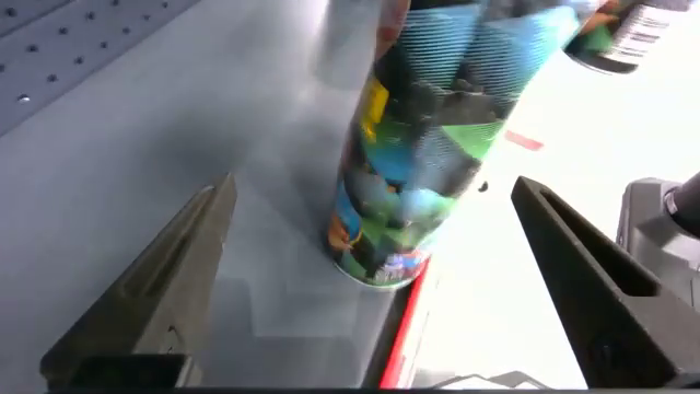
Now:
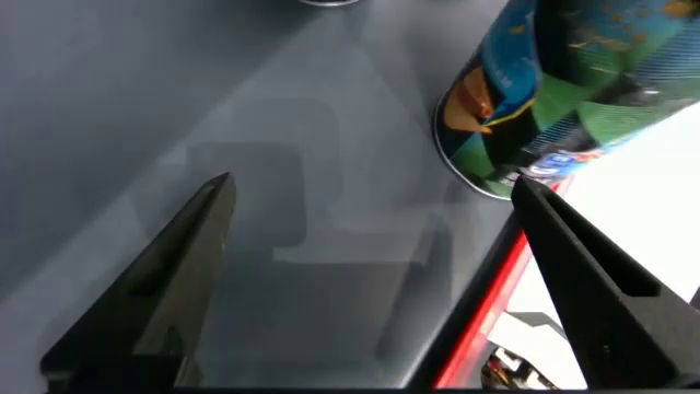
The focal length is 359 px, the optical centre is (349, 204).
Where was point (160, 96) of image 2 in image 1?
[114, 258]
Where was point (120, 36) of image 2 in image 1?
[79, 218]
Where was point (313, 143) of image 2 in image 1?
[240, 271]
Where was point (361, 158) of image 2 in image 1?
[278, 274]
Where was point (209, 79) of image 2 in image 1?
[153, 237]
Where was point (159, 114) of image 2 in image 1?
[114, 272]
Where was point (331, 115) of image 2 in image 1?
[252, 246]
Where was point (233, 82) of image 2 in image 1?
hidden
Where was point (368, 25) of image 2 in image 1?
[271, 174]
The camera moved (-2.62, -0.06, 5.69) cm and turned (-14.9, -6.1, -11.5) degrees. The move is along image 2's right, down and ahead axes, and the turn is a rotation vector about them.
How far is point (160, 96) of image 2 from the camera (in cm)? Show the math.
Same point in image 1: (114, 258)
Lens distortion: small
Without the rotation = (114, 258) rotated by (14.9, 6.1, 11.5) degrees = (166, 122)
Parallax in y = 122 - 96 = 26 px
Pixels from centre = 122 - 204 = -82 px
Depth = (focal length * move down - pixels from centre * move ahead) / parallax = (359 * (-0.06) - (-82) * 5.69) / 26 = (-21.54 - (-466.58)) / 26 = 445.04 / 26 = 17.1 cm
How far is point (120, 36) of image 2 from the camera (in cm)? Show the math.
Same point in image 1: (79, 218)
Lens distortion: small
Without the rotation = (79, 218) rotated by (14.9, 6.1, 11.5) degrees = (137, 77)
Parallax in y = 77 - 36 = 41 px
Pixels from centre = 77 - 204 = -127 px
Depth = (focal length * move down - pixels from centre * move ahead) / parallax = (359 * (-0.06) - (-127) * 5.69) / 41 = (-21.54 - (-722.63)) / 41 = 701.09 / 41 = 17.1 cm
